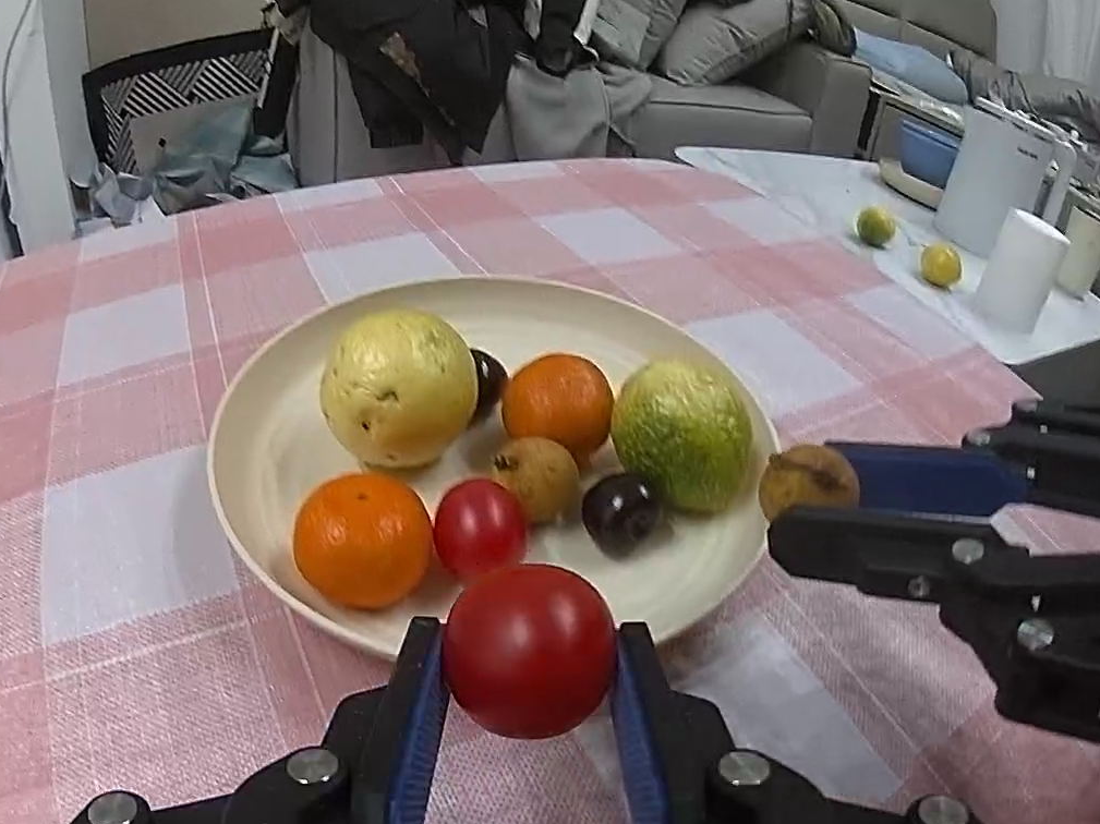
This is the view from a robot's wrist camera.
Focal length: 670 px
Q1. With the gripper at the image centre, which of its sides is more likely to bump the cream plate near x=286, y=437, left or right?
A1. left

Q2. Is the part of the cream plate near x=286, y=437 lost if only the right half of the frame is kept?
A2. yes

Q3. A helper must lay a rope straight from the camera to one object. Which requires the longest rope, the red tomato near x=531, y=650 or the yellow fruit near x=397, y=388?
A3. the yellow fruit

